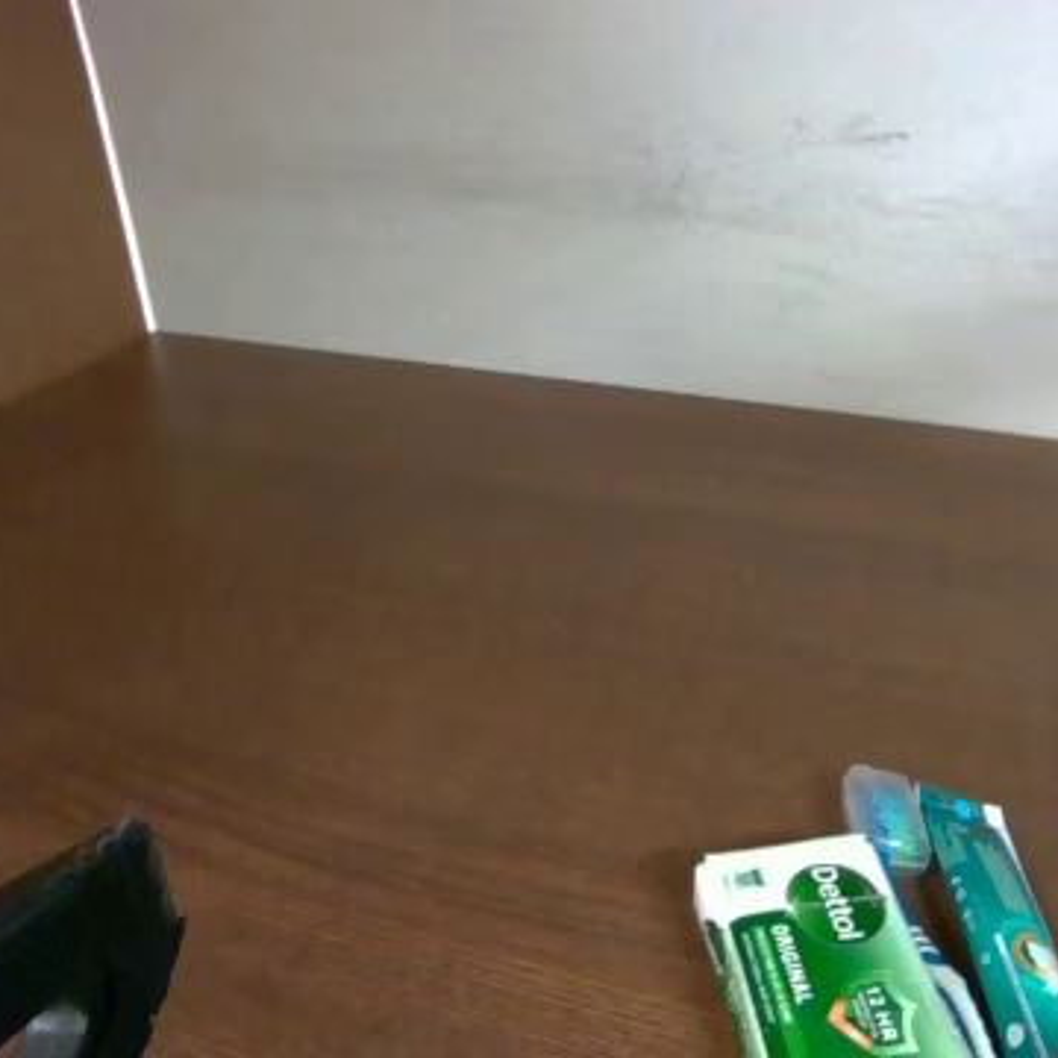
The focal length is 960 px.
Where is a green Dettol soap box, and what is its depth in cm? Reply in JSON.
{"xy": [830, 994], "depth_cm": 24.0}
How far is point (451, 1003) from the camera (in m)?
0.27
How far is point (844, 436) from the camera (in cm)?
59.7
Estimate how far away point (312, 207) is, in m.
0.66
